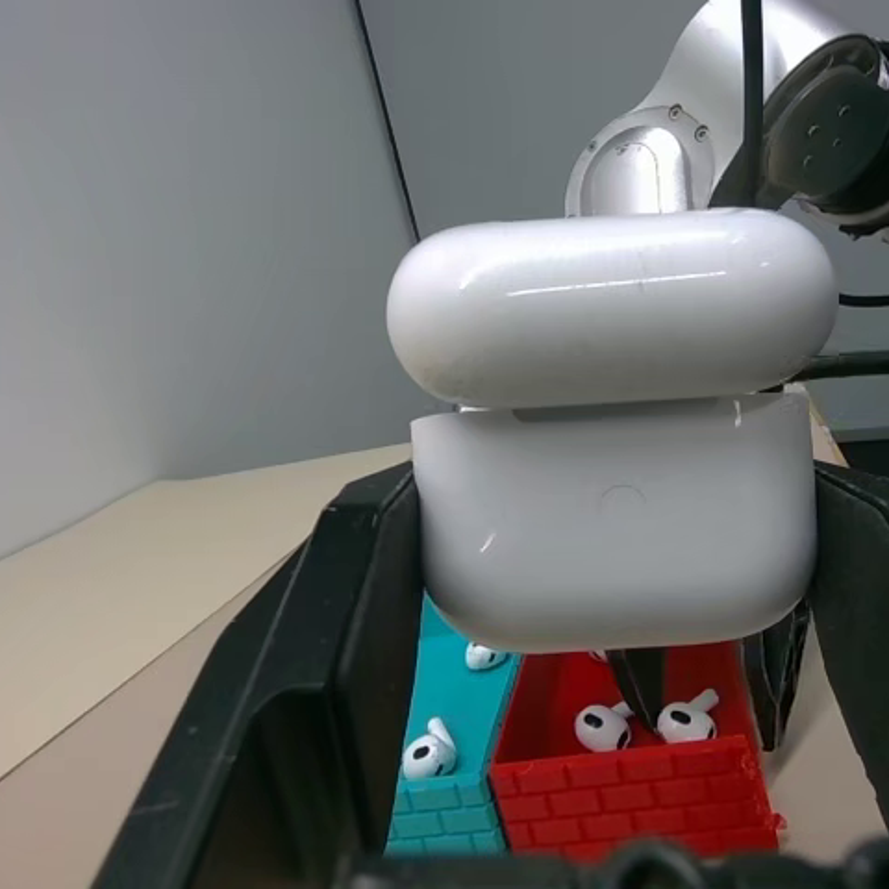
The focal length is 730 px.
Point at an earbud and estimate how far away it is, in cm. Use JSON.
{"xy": [684, 723], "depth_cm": 22.9}
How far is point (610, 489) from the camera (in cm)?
8.8
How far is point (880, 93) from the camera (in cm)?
24.5
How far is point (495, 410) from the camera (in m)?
0.088
